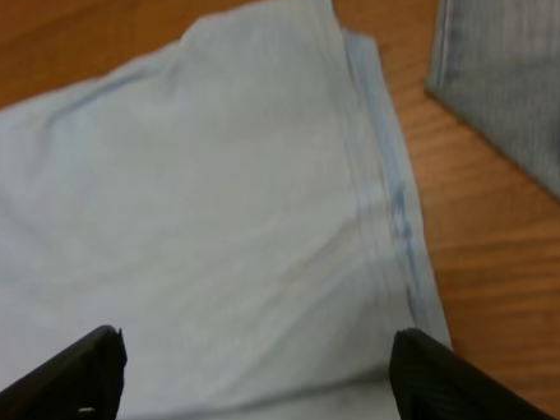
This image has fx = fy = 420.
Does the denim @ x=550, y=64 lie left or right of the jaws?
A) left
B) right
B) right
To aim at the denim @ x=550, y=64, must I shift up or down in what my camera sees?
A) down
B) up
B) up
